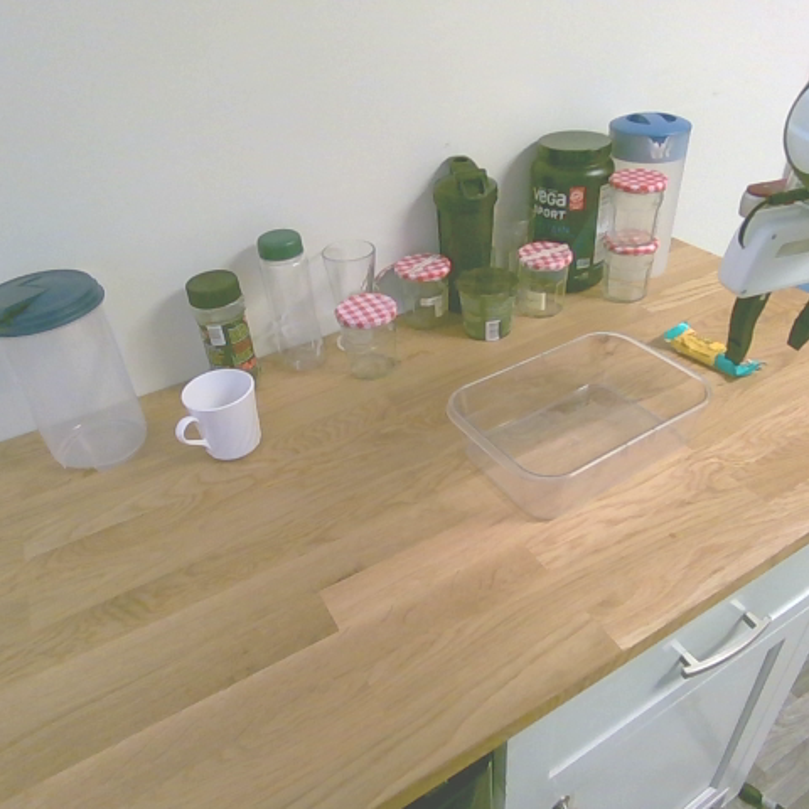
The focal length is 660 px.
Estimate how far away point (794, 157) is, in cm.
48.7
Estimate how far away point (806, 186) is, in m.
0.49
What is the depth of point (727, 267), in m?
0.62
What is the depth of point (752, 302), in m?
0.65
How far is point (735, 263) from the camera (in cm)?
61.4
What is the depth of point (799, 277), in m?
0.64
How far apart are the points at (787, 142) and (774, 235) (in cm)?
11.4
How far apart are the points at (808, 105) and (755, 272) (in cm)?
17.2
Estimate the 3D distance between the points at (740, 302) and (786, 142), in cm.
20.3
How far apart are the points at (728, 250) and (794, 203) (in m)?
0.06
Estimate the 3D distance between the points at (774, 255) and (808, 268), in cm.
5.3
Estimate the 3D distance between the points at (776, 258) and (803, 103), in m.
0.17
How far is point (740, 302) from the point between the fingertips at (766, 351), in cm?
9.2
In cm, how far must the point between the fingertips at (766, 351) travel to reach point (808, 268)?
11.7
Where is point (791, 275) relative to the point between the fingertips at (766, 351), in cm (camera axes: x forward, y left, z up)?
-9.5, 2.6, 6.5
